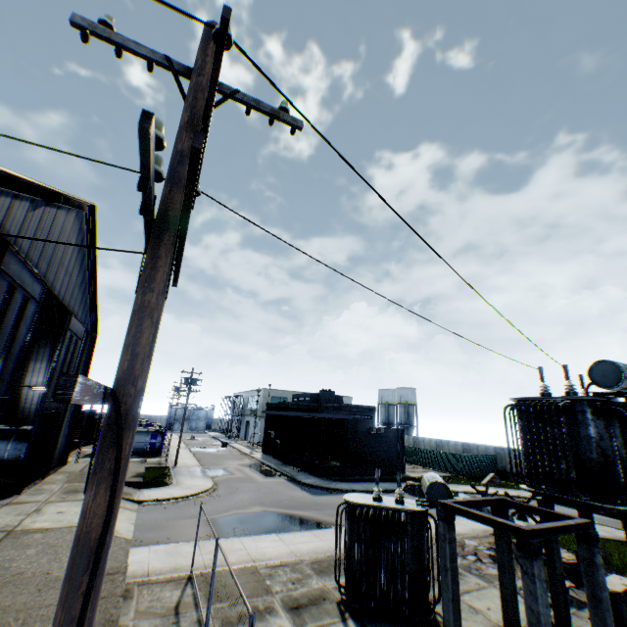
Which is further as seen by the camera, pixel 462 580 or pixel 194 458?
pixel 194 458

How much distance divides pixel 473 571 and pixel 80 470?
27268 millimetres

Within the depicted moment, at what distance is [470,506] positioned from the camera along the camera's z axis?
873 centimetres

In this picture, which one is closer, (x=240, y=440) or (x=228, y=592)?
(x=228, y=592)

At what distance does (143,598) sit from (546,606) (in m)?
10.8

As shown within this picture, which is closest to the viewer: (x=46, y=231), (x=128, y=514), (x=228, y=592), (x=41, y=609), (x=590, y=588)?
(x=590, y=588)

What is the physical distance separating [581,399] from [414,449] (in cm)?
3891

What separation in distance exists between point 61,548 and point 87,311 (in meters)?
17.7

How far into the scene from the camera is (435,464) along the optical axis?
40219 mm

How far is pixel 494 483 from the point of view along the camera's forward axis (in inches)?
1303

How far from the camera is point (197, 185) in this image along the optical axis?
3.65 metres

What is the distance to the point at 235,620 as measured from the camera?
8.85 metres

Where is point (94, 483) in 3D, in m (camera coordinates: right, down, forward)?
(-1.40, 1.09, 2.00)

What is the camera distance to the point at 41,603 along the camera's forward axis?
27.0 ft

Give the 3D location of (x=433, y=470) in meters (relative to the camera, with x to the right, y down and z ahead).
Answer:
(15.11, 19.80, 39.47)

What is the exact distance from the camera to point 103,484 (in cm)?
200

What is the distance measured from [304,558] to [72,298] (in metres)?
20.1

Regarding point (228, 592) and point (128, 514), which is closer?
point (228, 592)

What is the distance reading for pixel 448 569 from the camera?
7.84m

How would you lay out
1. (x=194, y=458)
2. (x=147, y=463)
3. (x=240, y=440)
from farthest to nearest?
(x=240, y=440)
(x=194, y=458)
(x=147, y=463)

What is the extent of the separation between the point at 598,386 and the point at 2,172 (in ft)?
63.4

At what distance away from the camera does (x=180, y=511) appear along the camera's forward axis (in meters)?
18.4

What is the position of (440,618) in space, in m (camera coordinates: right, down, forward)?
(3.86, 9.28, 9.53)
